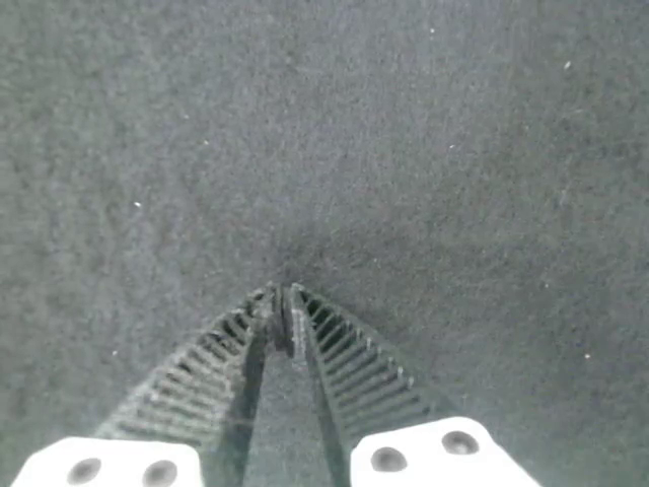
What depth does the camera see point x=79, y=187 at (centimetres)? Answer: 13 centimetres
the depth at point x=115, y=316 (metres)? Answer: 0.13 metres
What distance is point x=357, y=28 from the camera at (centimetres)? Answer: 12 centimetres
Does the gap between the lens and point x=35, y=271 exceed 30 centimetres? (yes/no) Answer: no
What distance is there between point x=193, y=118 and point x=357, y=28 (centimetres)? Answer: 5 centimetres
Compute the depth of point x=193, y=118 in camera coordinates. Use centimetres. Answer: 12 centimetres
